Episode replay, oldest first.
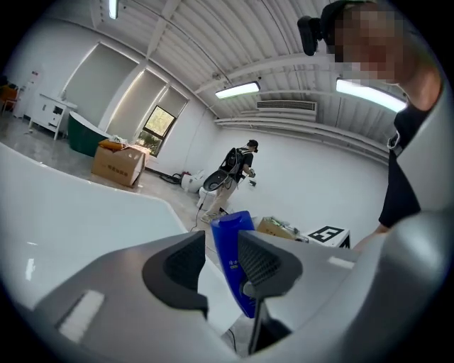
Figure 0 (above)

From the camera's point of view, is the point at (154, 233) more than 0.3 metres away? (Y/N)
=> Y
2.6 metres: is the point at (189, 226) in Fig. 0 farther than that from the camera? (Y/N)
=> N
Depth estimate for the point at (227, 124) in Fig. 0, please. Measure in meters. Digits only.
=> 3.43
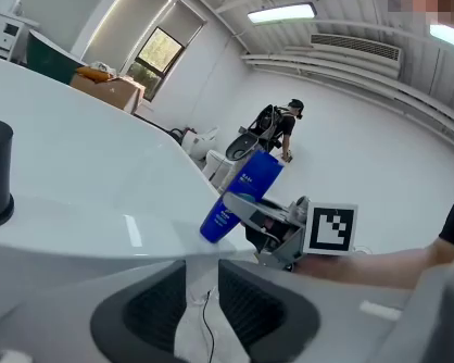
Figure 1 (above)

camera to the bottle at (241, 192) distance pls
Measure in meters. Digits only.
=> 0.28
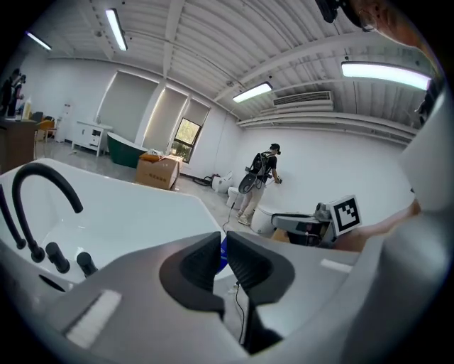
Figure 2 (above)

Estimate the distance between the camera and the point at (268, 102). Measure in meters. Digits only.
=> 2.43
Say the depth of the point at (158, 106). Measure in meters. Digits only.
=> 2.63
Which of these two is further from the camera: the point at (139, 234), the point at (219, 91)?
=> point at (219, 91)
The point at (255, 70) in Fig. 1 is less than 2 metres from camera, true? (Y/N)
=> N
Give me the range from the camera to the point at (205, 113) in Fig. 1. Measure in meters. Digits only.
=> 3.81
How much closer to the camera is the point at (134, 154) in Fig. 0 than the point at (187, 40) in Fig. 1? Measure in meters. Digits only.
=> 1.43
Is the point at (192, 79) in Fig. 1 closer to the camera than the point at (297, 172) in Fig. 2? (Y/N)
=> N
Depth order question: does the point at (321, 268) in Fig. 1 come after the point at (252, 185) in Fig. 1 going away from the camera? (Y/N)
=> N
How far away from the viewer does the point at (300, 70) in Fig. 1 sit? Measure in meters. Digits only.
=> 2.70
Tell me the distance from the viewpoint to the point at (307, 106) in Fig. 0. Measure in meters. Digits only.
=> 1.47
